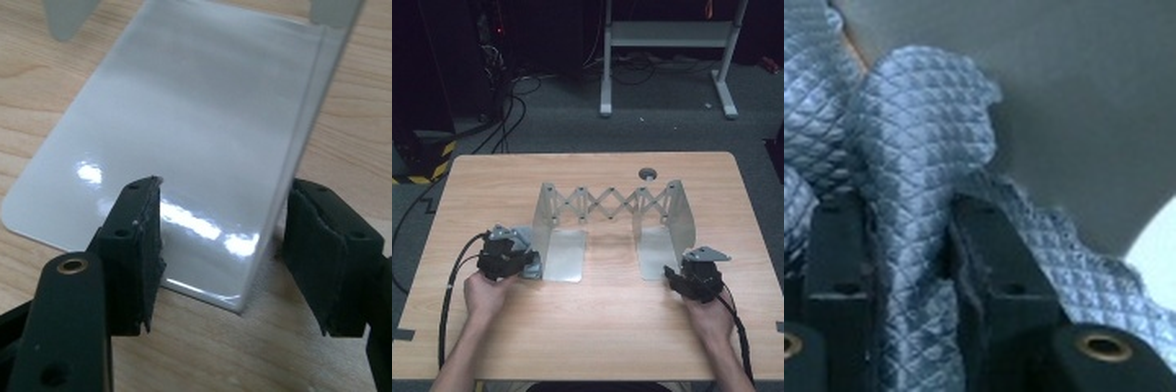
What depth would a depth sensor at the camera report for the spot at pixel (876, 200)? Answer: Roughly 0.102 m.
How far away does the spot at pixel (1110, 276) sit from the point where this was shot? Answer: Roughly 0.106 m.
For this image, is the spot at pixel (928, 294) less than 0.16 m away from the camera? True or false? Answer: True.
what depth is the spot at pixel (858, 171) at Answer: Roughly 0.112 m.
How far do you reckon the spot at pixel (1092, 226) is from the spot at pixel (1110, 276)? Answer: Roughly 0.010 m.
What distance separates the spot at pixel (917, 390) from the camera? Answer: Roughly 0.085 m.
which one is more distant the spot at pixel (885, 335) or the spot at pixel (1092, 226) Answer: The spot at pixel (1092, 226).
